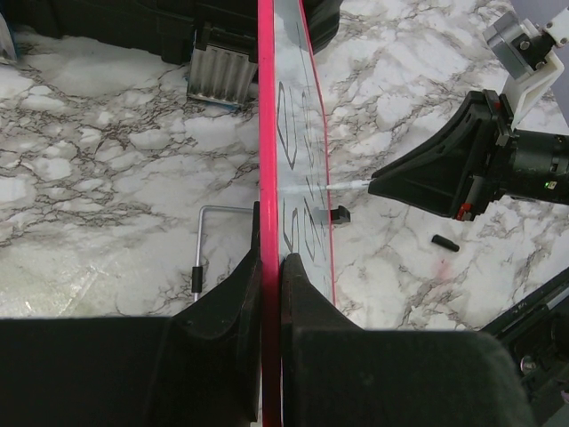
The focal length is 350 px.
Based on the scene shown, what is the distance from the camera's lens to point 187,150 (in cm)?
37.8

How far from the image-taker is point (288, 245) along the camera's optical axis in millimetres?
146

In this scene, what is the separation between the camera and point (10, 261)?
302 mm

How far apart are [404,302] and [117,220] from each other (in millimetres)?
345

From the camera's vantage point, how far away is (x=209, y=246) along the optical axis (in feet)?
1.202

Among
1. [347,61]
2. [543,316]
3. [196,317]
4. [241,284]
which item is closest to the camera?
[196,317]

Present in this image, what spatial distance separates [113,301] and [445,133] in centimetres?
34.2

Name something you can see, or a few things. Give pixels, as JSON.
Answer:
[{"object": "whiteboard", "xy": [298, 107]}, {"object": "marker", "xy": [351, 184]}]

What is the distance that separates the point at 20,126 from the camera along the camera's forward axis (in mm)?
326

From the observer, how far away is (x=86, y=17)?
32.8 cm

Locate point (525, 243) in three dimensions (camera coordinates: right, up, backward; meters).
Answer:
(0.376, -0.040, -0.542)

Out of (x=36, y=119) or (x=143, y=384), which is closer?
(x=143, y=384)

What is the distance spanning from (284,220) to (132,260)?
0.817ft

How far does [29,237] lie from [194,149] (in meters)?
0.175

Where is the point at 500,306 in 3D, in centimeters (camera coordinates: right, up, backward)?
(30.8, -12.8, -49.6)

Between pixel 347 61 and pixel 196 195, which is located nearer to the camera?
pixel 196 195

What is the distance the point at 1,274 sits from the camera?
0.978 ft

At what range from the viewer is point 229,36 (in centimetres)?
31.2
